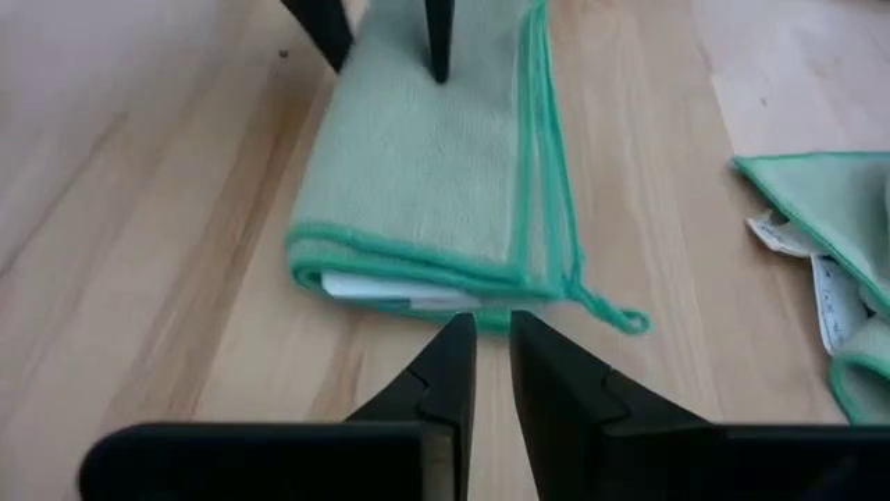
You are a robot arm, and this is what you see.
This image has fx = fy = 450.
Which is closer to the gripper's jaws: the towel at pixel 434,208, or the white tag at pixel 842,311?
towel
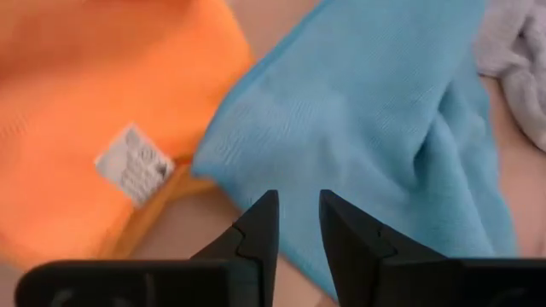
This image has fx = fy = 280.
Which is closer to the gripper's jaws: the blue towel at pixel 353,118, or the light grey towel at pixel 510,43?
blue towel
